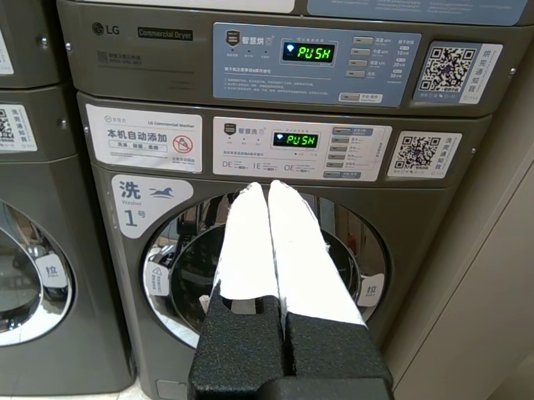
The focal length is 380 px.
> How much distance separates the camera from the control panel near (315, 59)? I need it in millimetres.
523 millimetres.
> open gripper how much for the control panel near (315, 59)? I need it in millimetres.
101 millimetres.
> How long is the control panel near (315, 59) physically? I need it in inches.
10.9 inches.
